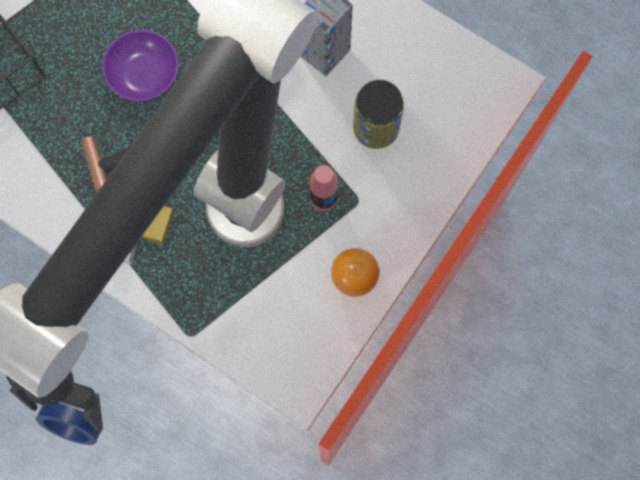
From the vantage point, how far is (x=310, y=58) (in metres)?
1.907

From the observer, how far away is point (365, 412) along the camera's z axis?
2528mm

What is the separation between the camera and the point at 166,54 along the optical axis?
1.924m

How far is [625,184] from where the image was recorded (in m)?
2.655

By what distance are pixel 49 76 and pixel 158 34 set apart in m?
0.215

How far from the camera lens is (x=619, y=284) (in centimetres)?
259.6

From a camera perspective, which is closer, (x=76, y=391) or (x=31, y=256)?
(x=76, y=391)

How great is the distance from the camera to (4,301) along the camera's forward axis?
52.49 inches

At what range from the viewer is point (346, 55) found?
76.39 inches

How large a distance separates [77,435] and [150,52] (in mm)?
704

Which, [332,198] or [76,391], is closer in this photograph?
[76,391]

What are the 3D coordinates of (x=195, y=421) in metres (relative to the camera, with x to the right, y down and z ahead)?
(-0.295, 0.431, 2.526)

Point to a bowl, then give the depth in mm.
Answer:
(140,65), 1931 mm

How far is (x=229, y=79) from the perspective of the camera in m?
1.295

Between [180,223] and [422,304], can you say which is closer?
[422,304]

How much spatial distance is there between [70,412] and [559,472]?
52.30 inches

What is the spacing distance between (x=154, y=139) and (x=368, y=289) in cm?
59.6

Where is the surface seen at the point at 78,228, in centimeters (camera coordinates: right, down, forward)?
(-30.0, -1.4, 132.4)
